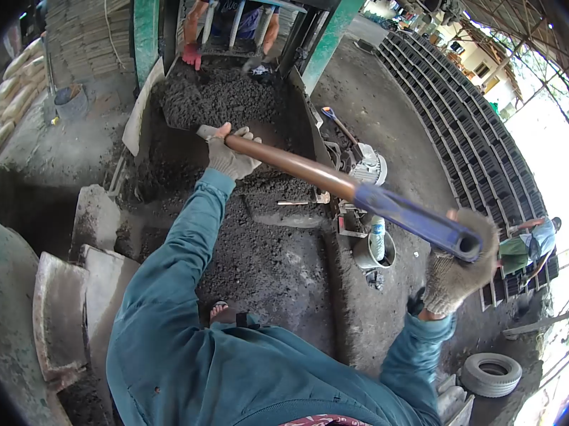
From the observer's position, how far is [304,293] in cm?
141.7

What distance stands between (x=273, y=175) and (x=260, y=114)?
0.985ft

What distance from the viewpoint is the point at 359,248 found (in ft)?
4.516

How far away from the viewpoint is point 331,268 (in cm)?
147.1

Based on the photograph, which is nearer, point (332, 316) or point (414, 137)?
point (332, 316)

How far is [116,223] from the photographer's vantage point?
98.0 cm

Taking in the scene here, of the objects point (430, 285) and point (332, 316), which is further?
point (332, 316)

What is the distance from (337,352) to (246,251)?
3.177ft

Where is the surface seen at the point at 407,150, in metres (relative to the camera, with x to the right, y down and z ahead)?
(1.450, -0.739, 2.214)

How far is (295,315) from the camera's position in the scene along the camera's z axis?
1325mm

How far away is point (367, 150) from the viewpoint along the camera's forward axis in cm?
119.6

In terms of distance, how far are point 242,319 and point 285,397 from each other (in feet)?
1.042

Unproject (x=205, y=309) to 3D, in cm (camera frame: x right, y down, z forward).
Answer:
(-47.1, 56.9, 114.9)

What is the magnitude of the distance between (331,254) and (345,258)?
0.127 m

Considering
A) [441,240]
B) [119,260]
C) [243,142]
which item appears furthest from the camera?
[119,260]

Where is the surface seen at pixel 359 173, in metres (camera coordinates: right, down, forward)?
(0.450, -0.238, 1.250)

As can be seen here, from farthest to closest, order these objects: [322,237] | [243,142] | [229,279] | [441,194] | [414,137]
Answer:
1. [414,137]
2. [441,194]
3. [322,237]
4. [229,279]
5. [243,142]

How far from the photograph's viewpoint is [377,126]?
225.7cm

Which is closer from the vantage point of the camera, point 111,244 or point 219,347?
point 219,347

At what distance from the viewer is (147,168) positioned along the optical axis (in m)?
0.533

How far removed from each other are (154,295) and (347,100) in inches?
105.39

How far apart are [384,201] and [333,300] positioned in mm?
1313

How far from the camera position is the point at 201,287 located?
1234 mm
